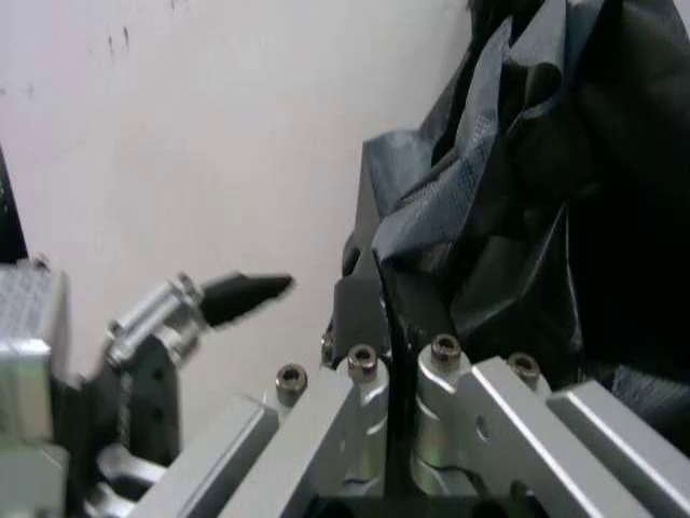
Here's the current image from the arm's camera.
### Which is at a greater distance from the camera, point 329,79 or point 164,31?
point 164,31

### Which is nearer to the camera, would you say: point 334,178 or point 234,257?
point 334,178

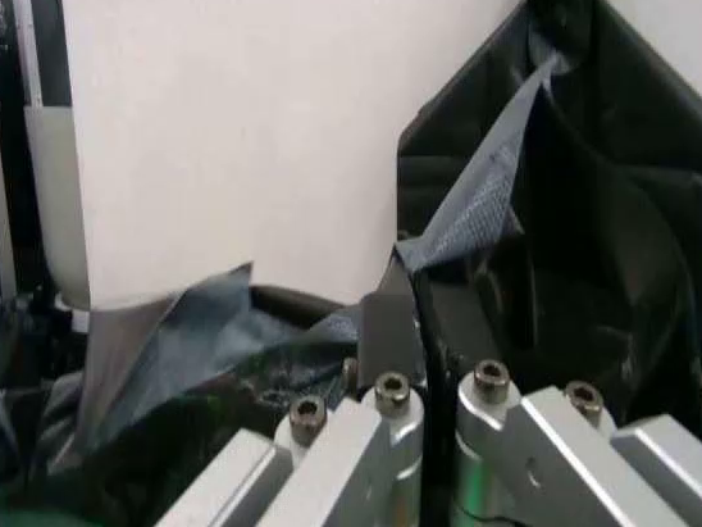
### Which is at a greater distance from the camera, point 117,35 or point 358,128?
point 117,35

### Which is nearer to the camera, would you say: point 48,139 or point 301,254?
point 301,254

